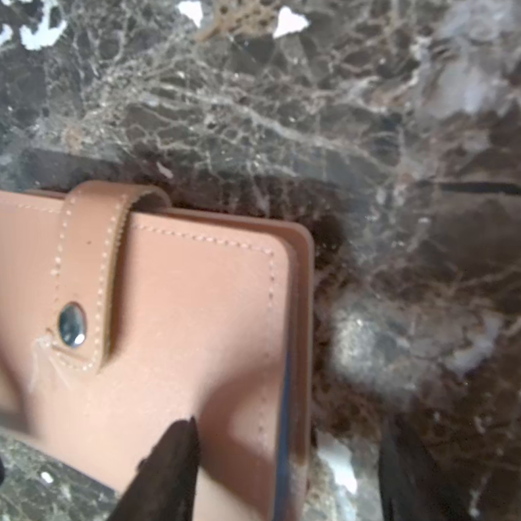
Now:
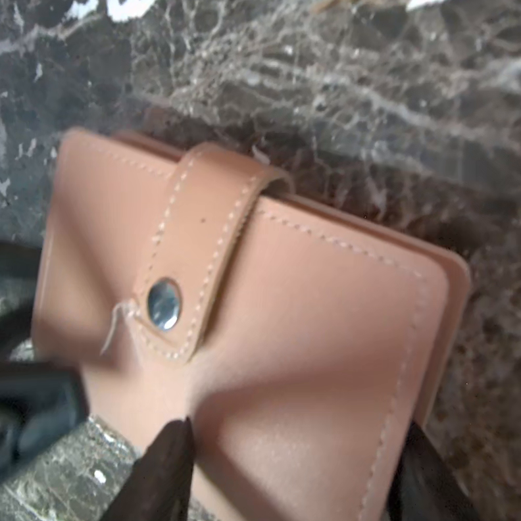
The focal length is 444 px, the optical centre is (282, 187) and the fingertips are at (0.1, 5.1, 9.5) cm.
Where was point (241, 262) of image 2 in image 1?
[129, 271]
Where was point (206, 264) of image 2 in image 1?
[98, 277]
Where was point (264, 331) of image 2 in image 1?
[158, 329]
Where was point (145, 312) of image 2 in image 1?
[58, 338]
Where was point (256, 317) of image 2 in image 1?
[150, 318]
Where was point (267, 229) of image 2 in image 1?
[145, 239]
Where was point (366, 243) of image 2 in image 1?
[226, 234]
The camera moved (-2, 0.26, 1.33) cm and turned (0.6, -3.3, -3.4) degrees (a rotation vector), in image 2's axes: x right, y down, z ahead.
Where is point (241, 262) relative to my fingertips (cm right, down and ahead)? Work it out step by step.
Match in image 1: (129, 271)
Lens distortion: small
With the camera's turn undone = (129, 271) rotated by (-0.6, 3.3, 3.4) degrees = (152, 266)
Disparity in x = 152 − 241 = -89 px
Pixels from centre = 152 − 282 = -130 px
Depth = (focal length × move right − pixels from centre × move ahead) / disparity = (444 × (-2) − (-130) × 1.33) / (-89) = (-888 − (-172.9)) / (-89) = -715.1 / (-89) = 8.0 cm
Right of the camera = (x − centre x) × depth / focal length = (241 − 282) × 8.0 / 444 = -0.7 cm
Down from the camera = (y − centre y) × depth / focal length = (262 − 187) × 8.0 / 444 = 1.4 cm
From the fingertips = (right, down, depth) − fingertips = (-0.7, 1.4, 8.0) − (0.1, 5.1, 9.5) = (-0.8, -3.7, -1.5) cm
Between the fingers? no
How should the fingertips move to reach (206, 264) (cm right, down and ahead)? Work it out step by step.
Match in image 1: (98, 277)
Lens distortion: small
With the camera's turn undone = (98, 277) rotated by (-0.6, 3.3, 3.4) degrees = (122, 270)
Disparity in x = 122 − 206 = -84 px
Pixels from centre = 122 − 282 = -160 px
Depth = (focal length × move right − pixels from centre × move ahead) / disparity = (444 × (-2) − (-160) × 1.33) / (-84) = (-888 − (-212.8)) / (-84) = -675.2 / (-84) = 8.0 cm
Right of the camera = (x − centre x) × depth / focal length = (206 − 282) × 8.0 / 444 = -1.4 cm
Down from the camera = (y − centre y) × depth / focal length = (264 − 187) × 8.0 / 444 = 1.4 cm
From the fingertips = (right, down, depth) − fingertips = (-1.4, 1.4, 8.0) − (0.1, 5.1, 9.5) = (-1.5, -3.7, -1.5) cm
Between the fingers? no
